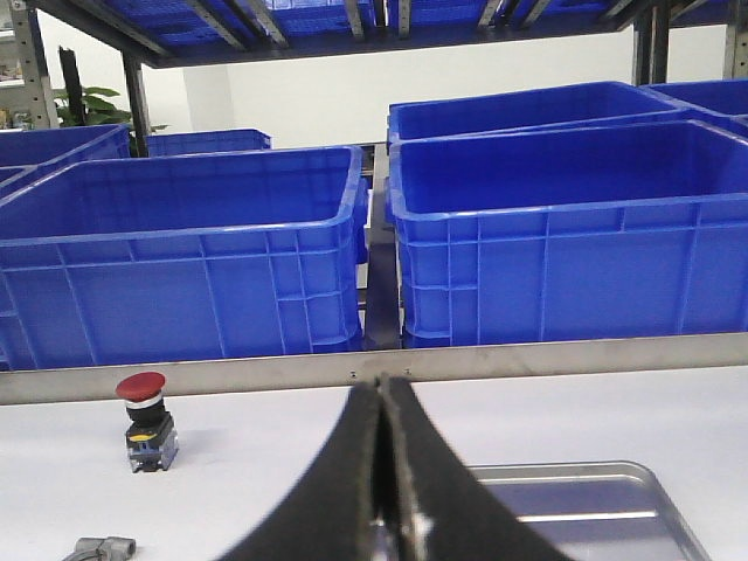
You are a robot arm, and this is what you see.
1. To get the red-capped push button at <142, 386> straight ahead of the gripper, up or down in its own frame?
It's down.
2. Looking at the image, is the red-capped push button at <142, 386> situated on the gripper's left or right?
Left, as far as I can tell.
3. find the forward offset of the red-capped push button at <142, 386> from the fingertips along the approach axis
Around 30.8 cm forward.
